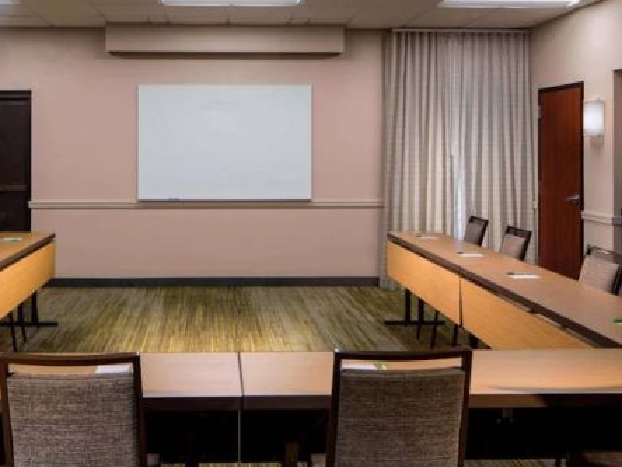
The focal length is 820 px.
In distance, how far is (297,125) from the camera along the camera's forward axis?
8215 millimetres

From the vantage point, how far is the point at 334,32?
7833 millimetres

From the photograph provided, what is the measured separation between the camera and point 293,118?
8.20m

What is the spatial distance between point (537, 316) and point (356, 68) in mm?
4977

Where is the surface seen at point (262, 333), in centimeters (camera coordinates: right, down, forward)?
(-36, 74, 604)

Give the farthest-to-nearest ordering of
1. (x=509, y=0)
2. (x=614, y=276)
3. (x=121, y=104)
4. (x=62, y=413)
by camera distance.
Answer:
1. (x=121, y=104)
2. (x=509, y=0)
3. (x=614, y=276)
4. (x=62, y=413)

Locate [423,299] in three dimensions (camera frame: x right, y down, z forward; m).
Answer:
(0.75, 0.44, 5.56)

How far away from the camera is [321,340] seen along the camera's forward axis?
585 centimetres

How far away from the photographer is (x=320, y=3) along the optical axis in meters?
6.68

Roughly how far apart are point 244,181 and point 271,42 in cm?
137

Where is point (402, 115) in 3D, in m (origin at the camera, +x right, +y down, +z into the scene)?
(0.89, -1.15, 8.20)

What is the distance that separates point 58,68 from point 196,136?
1.49 metres

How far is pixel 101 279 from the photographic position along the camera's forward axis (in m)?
8.03

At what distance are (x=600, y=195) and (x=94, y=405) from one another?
5.63m

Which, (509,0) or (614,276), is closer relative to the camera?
(614,276)

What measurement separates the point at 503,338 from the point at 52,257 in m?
3.78

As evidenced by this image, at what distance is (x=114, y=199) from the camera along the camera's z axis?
803 centimetres

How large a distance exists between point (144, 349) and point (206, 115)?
3.34m

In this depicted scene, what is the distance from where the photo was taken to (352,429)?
6.76 ft

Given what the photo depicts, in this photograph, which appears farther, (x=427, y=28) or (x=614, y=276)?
(x=427, y=28)

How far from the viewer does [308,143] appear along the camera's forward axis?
27.0 feet

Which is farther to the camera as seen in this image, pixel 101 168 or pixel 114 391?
pixel 101 168

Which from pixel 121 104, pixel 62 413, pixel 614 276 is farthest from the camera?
pixel 121 104
